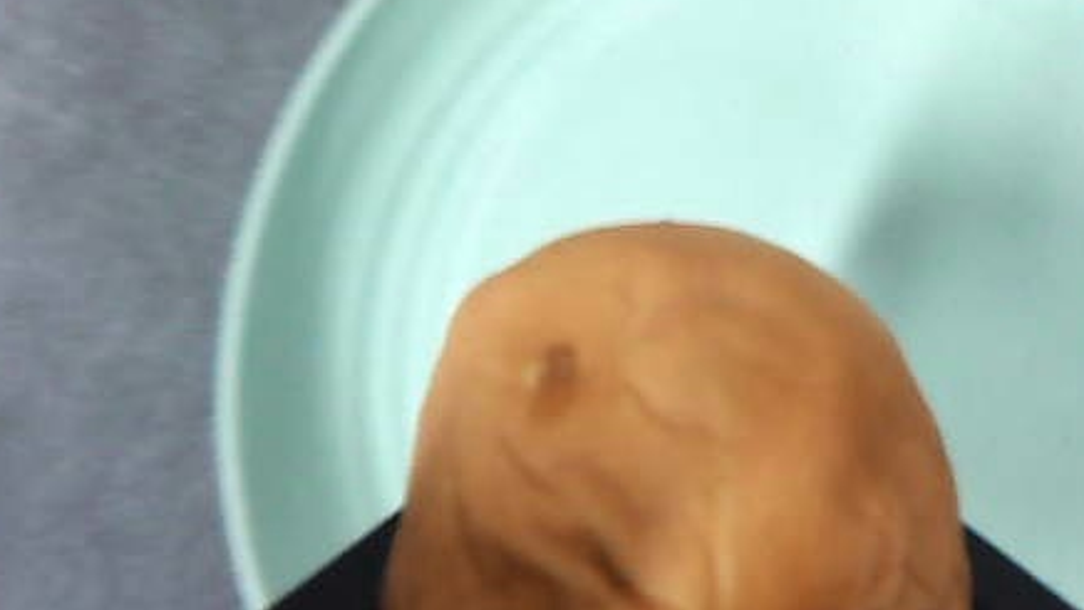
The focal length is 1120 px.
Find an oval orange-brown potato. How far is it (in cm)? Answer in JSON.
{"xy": [675, 606], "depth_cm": 7.7}
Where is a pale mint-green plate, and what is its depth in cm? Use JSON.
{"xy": [963, 21], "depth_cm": 18.7}
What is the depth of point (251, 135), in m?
0.227
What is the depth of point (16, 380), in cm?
23.4
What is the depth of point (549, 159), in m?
0.200
